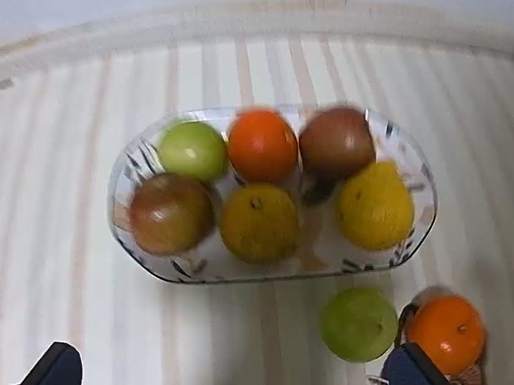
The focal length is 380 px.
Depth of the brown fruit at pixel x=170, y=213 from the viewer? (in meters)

0.255

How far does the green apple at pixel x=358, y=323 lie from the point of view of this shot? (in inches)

9.1

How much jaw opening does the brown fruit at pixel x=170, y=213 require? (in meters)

0.060

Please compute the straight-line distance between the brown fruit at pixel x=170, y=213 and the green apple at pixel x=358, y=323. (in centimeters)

14.6

